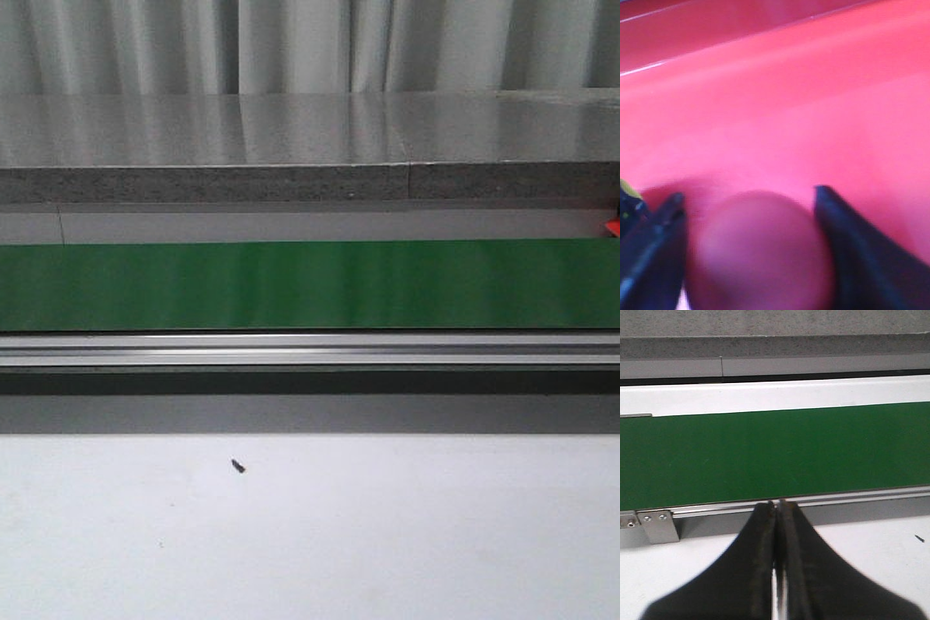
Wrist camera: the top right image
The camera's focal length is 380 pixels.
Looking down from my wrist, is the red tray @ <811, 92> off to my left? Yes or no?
no
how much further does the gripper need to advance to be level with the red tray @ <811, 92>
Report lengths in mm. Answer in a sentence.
In the pointing direction, the distance still to close between the jaws and the red tray @ <811, 92> is 100 millimeters.
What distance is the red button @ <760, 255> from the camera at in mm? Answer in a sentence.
Looking through the camera, the red button @ <760, 255> is about 91 millimeters away.
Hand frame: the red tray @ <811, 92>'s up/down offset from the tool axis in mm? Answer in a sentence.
In the wrist camera image, the vertical offset of the red tray @ <811, 92> from the gripper's pointing line is 9 millimeters up.
